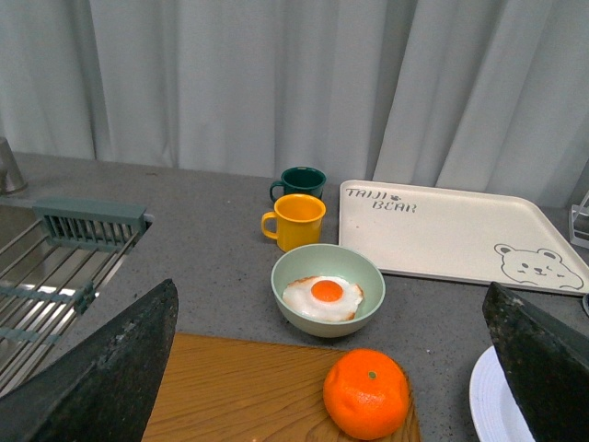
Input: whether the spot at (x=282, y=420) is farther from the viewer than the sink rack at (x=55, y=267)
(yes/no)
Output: No
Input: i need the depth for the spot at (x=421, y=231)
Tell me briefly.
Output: Depth: 24.8 inches.
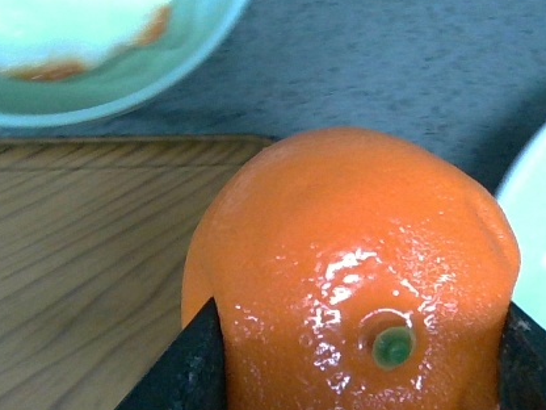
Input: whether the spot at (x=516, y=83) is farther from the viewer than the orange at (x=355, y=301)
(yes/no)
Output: Yes
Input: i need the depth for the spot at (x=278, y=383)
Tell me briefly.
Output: Depth: 3.4 inches.
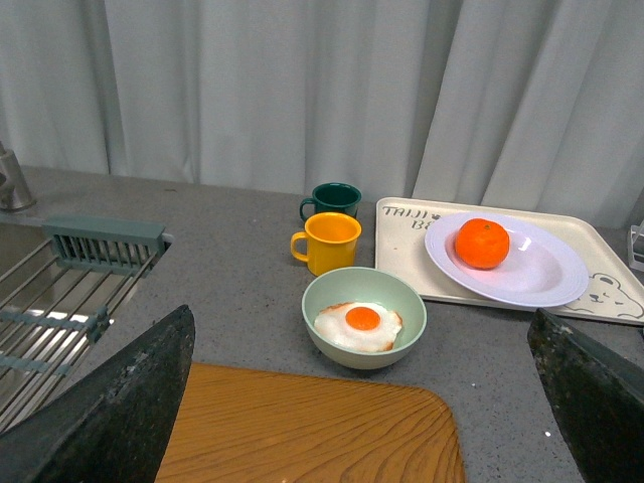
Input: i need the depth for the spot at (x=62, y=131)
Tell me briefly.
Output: Depth: 30.2 inches.
